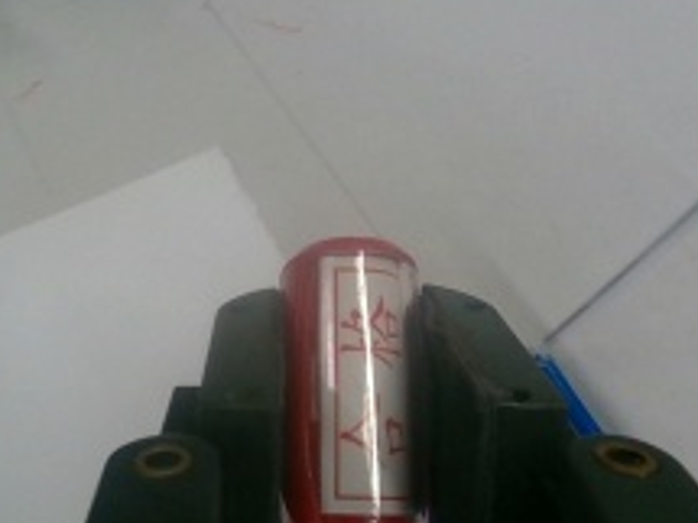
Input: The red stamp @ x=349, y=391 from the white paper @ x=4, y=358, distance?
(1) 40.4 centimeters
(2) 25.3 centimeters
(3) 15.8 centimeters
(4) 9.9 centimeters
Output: 3
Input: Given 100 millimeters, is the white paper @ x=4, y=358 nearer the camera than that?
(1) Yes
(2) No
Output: 2
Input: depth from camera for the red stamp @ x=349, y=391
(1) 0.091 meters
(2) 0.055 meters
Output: 1
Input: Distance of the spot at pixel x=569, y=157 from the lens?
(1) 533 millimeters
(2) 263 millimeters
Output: 2
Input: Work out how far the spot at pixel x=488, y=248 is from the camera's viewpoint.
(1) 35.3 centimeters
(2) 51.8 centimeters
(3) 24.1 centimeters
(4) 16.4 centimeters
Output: 3
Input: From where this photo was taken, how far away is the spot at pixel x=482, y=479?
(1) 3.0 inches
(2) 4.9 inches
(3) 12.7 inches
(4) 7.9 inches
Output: 1
